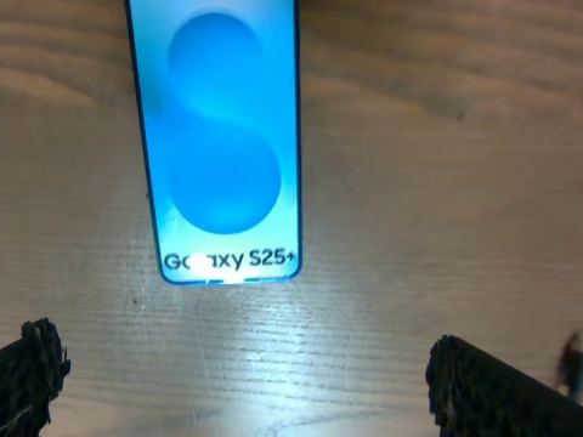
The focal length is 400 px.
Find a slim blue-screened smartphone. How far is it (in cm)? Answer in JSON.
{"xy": [214, 46], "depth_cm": 17.6}
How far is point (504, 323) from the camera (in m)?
0.230
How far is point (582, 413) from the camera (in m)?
0.061
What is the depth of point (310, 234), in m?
0.212
